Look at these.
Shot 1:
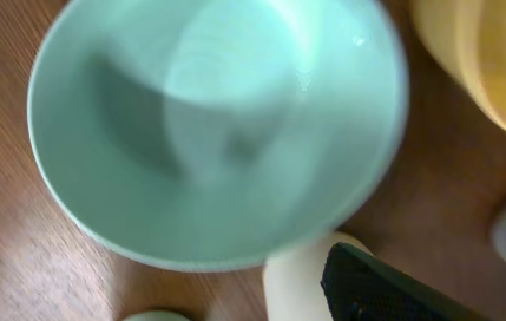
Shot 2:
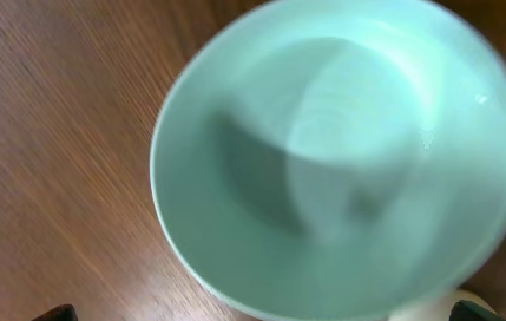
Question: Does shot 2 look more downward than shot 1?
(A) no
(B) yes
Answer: A

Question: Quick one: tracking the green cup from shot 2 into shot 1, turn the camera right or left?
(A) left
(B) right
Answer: A

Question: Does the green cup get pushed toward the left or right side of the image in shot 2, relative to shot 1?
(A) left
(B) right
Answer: B

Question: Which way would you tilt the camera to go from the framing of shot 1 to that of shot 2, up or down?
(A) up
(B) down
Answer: A

